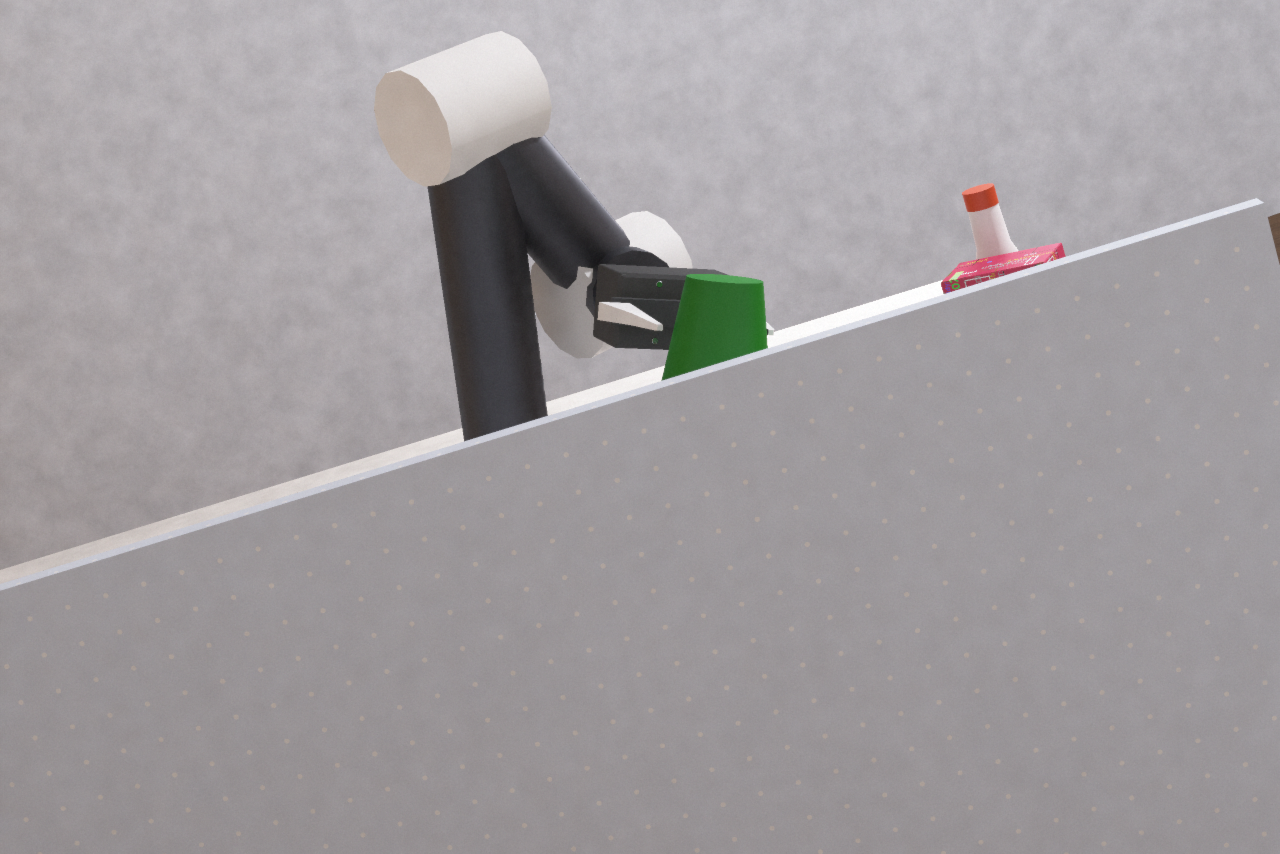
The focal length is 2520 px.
Comparing how far pixel (468, 25) and the cup at pixel (716, 322) are from the camera, the nearer is the cup at pixel (716, 322).
Comparing how far pixel (1034, 249) and pixel (149, 222) are from the camera, the nearer is pixel (1034, 249).
Seen from the camera, pixel (442, 194) lies at a depth of one hundred ninety-nine centimetres.
From the lens, pixel (927, 670) is about one hundred eighty centimetres away.
The depth of pixel (974, 669) is one hundred eighty centimetres.
Looking through the camera, pixel (531, 305) is about two hundred five centimetres away.
